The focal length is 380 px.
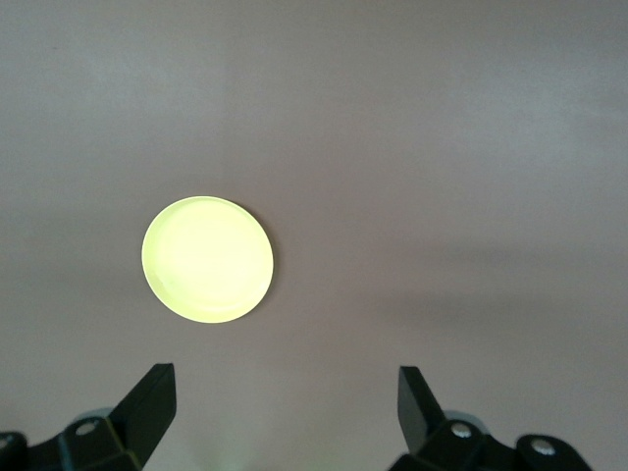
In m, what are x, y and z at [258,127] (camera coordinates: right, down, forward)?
(-0.078, -0.147, 0.508)

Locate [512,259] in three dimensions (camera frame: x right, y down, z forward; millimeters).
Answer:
(281, 32, 542)

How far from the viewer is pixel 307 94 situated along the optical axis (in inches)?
19.61

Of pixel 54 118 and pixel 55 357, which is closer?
pixel 54 118

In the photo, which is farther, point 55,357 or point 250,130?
point 55,357

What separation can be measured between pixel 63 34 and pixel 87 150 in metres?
0.15

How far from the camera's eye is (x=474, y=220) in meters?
0.53

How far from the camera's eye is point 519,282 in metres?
0.55

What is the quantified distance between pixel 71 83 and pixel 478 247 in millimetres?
599

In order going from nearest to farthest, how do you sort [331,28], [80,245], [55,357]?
[331,28] → [80,245] → [55,357]

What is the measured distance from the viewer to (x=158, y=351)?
581mm

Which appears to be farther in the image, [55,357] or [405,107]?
[55,357]

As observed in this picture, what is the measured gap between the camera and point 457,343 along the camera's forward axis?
22.45 inches

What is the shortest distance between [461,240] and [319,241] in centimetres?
20.2

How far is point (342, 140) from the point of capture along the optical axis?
20.09 inches

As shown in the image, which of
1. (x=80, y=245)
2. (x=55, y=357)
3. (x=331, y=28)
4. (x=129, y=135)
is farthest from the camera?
(x=55, y=357)

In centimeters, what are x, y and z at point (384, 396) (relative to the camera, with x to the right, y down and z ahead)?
(10.6, 25.0, 59.2)

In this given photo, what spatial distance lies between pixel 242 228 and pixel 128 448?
428 mm

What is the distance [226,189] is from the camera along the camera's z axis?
20.72 inches

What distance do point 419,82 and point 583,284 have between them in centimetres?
37.4

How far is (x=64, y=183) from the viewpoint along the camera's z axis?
1.730ft

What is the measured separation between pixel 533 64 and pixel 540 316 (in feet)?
1.16

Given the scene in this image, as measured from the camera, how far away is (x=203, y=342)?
0.58m
